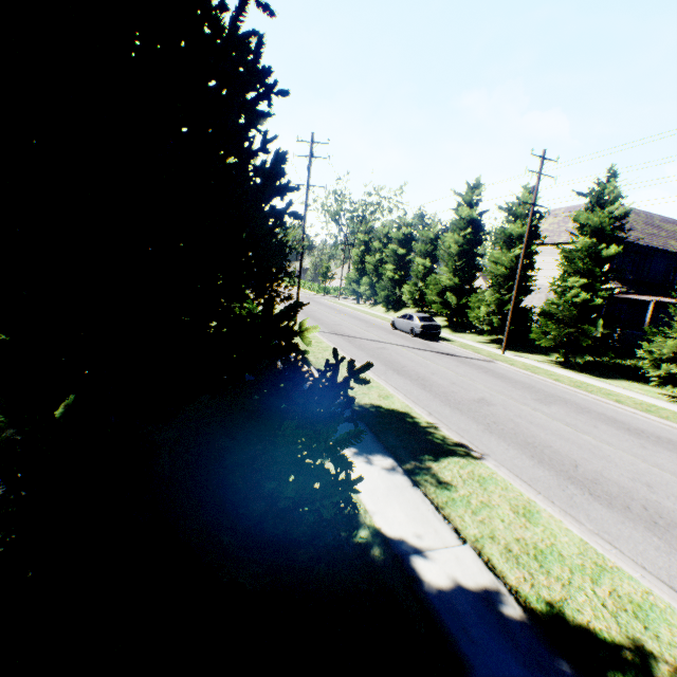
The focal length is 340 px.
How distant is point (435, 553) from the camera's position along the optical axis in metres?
4.57

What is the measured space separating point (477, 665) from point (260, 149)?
5.40m

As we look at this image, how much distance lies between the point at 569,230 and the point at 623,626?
3196 cm

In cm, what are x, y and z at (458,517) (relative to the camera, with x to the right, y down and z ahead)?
(189, 283, 534)

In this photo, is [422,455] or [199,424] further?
[422,455]

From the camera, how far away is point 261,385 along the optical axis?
3.31m

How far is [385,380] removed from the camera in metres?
12.9

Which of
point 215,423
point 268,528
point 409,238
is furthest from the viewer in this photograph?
point 409,238

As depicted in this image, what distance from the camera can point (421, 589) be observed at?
400 centimetres

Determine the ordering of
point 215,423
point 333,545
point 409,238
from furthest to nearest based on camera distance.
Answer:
point 409,238 → point 333,545 → point 215,423

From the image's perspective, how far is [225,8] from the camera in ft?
9.00

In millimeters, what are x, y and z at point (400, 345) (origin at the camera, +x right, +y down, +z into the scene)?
(3768, 419, 20609)

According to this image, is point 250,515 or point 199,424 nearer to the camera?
point 250,515

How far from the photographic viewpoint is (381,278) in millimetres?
43750

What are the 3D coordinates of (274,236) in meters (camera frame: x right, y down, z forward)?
(-0.68, -1.08, 3.58)

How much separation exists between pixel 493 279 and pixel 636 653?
23.1 m

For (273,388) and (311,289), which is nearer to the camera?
(273,388)

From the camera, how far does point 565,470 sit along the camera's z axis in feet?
24.6

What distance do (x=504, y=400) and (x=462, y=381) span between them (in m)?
2.12

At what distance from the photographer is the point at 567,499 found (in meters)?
6.39

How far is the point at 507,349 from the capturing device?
23.7m

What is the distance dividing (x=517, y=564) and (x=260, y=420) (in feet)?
14.1

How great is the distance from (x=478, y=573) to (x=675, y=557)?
3483 millimetres
